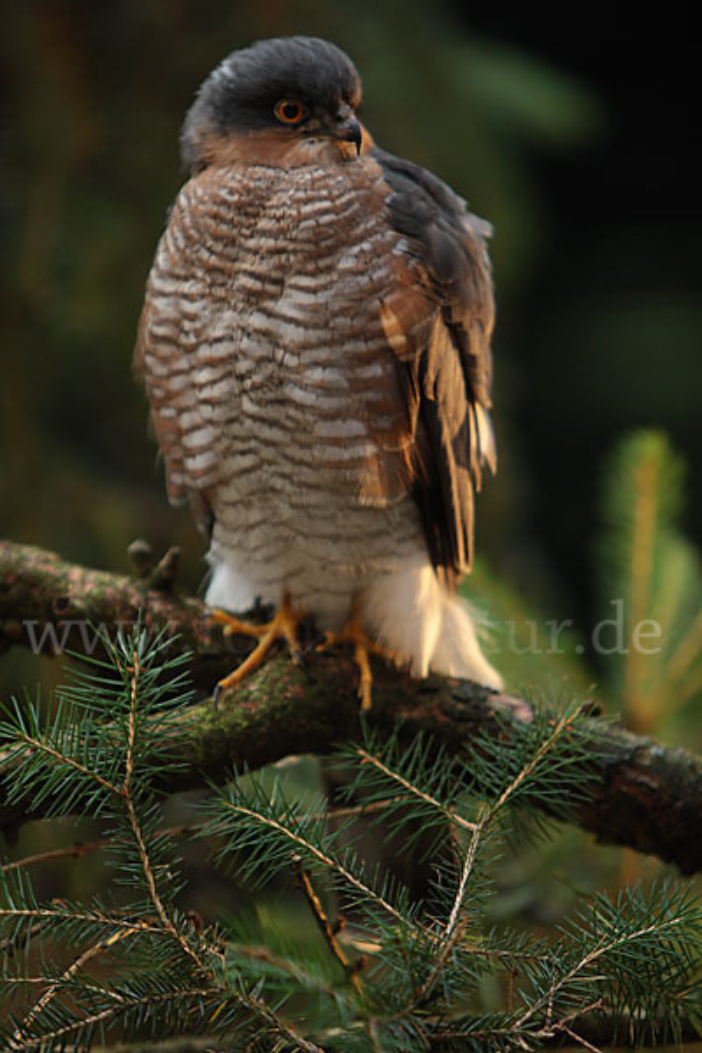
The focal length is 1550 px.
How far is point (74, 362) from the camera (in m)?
0.740
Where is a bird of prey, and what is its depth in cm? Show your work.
Pixel: (320, 364)
Edge pixels: (267, 42), (367, 701)
Span in pixels = sqrt((367 - 267)^2 + (701 - 42)^2) = 667 px
Actual span ≈ 23.0 cm
Depth = focal length * actual span / span in pixels = 1550 * 23.0 / 667 = 53.4 cm
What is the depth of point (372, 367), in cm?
52.1
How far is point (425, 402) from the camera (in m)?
0.544
